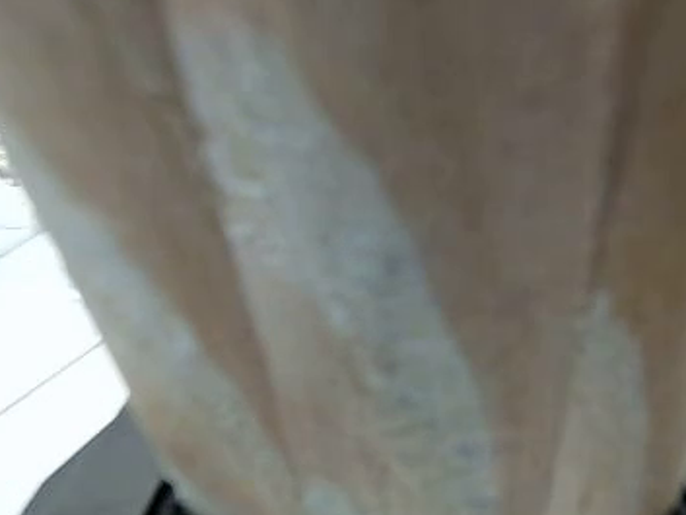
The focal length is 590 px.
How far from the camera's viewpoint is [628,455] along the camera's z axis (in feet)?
0.166

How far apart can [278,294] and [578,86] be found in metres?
0.027

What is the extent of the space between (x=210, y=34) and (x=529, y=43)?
0.020 metres

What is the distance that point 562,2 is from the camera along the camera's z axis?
35 millimetres

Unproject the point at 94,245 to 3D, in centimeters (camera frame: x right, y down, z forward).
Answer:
(-2.0, -0.1, 5.0)

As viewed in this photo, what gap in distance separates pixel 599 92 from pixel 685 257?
0.015 m

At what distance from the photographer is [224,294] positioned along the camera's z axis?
0.161ft

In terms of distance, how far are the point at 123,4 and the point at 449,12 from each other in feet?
0.068

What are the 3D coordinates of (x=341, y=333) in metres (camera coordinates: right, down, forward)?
(0.000, 0.006, 0.047)

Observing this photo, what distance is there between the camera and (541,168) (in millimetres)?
40

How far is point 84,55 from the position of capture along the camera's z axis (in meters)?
0.042

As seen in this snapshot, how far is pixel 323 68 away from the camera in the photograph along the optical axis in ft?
0.127

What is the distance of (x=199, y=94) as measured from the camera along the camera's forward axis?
0.137 feet

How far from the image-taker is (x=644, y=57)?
37 millimetres

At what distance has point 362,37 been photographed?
3.7 cm

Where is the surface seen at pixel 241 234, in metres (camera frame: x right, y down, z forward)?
(-0.008, -0.002, 0.046)

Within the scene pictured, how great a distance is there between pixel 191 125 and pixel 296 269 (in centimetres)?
1.3
